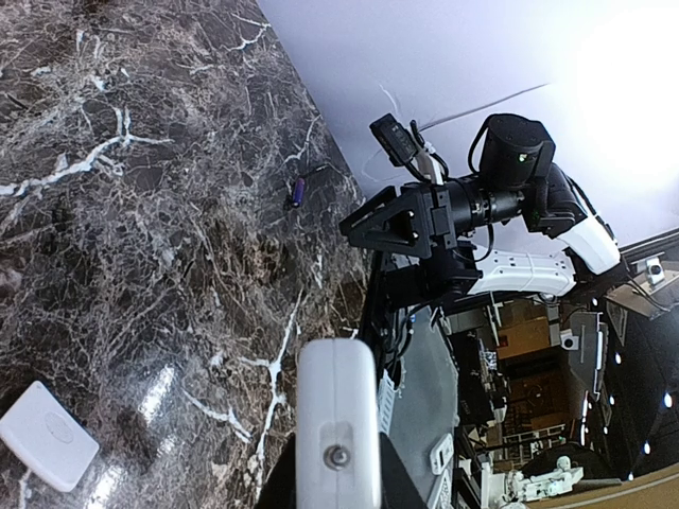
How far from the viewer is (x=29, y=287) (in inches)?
5.48

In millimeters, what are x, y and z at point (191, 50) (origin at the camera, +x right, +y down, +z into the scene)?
(-139, -206, 307)

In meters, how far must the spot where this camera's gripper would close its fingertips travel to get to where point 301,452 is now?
0.035

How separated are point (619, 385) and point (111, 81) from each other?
5.837m

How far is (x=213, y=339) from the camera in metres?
0.248

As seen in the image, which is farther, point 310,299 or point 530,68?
point 530,68

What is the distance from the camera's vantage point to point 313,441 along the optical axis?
6.4cm

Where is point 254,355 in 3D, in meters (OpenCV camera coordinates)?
(-0.062, 0.080, 0.281)

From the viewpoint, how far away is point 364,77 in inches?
22.98

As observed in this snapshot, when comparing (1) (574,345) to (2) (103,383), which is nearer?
(2) (103,383)

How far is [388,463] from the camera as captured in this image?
0.240ft

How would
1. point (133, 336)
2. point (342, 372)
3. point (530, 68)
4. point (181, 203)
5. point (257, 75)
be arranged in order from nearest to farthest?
point (342, 372), point (133, 336), point (181, 203), point (257, 75), point (530, 68)

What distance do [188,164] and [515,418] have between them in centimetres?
517.6

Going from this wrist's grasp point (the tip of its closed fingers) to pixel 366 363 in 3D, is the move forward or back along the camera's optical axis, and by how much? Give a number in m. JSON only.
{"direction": "back", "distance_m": 0.019}

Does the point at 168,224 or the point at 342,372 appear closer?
the point at 342,372

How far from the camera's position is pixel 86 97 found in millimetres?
191

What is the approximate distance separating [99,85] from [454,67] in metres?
0.544

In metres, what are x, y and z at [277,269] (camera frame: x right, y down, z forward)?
(-0.051, 0.013, 0.346)

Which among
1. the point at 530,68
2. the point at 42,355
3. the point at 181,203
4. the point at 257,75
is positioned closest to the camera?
the point at 42,355

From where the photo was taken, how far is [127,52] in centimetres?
23.1

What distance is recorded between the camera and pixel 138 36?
9.57 inches

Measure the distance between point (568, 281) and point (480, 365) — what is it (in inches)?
125.01

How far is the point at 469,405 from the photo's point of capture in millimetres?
3335

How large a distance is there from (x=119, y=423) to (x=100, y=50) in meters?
0.256

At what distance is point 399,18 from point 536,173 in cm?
37.5

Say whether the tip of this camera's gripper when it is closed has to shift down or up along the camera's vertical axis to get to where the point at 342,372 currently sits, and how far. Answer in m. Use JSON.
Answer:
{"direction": "up", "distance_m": 0.030}

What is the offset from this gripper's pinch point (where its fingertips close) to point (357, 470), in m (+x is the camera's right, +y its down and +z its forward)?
(0.002, -0.014, -0.032)
